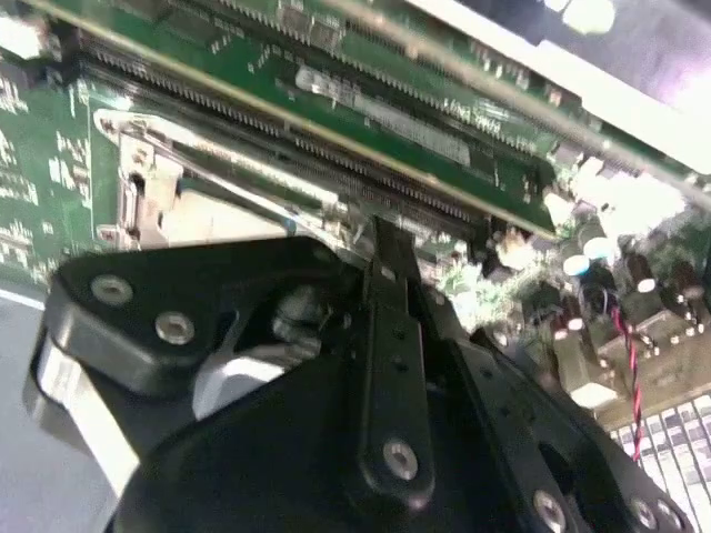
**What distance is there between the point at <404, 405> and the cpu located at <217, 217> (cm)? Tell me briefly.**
Roughly 10.8 cm in a straight line.

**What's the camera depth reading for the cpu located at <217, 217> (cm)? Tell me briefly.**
The cpu located at <217, 217> sits about 15.7 cm away.

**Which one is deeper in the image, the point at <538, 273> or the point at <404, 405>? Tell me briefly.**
The more distant is the point at <538, 273>.

